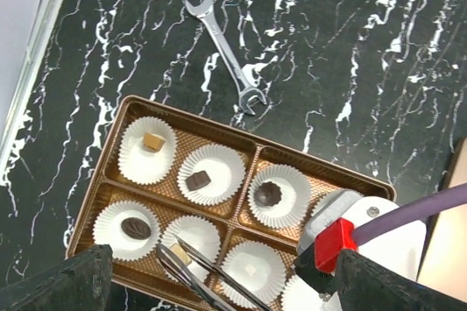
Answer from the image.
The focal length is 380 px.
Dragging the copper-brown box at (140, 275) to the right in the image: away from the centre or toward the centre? toward the centre
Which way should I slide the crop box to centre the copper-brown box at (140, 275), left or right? left
